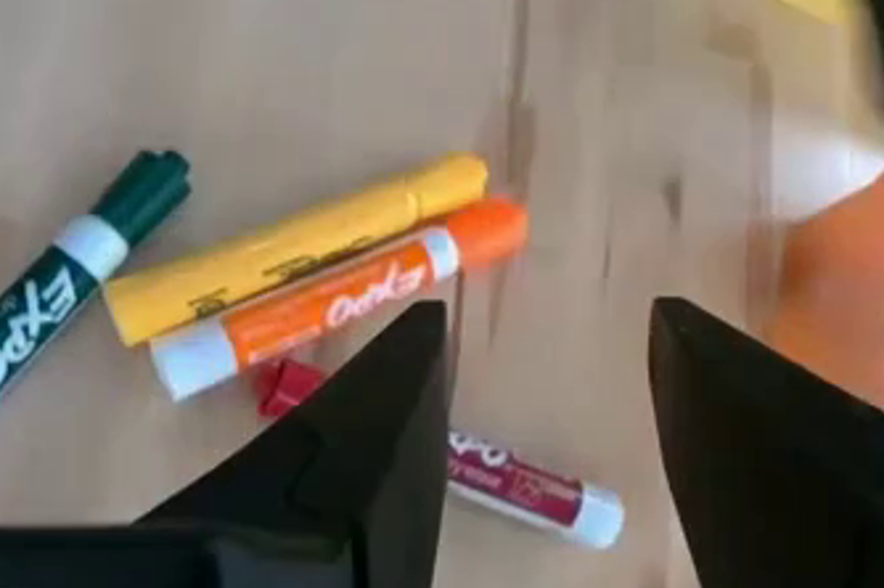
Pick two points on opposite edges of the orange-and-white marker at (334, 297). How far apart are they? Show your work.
Real span: about 11.9 cm
Edges: (160, 372), (525, 216)
Span in pixels = sqrt((525 - 160)^2 + (372 - 216)^2) = 397 px
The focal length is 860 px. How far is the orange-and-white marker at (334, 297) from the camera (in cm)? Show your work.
Distance from the camera = focal length * real span / span in pixels = 860 * 11.9 / 397 = 25.8 cm
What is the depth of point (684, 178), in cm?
33.2
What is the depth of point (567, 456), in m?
0.284
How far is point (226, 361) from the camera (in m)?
0.231
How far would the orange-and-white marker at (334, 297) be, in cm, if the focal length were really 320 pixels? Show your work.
Distance from the camera = focal length * real span / span in pixels = 320 * 11.9 / 397 = 9.6 cm
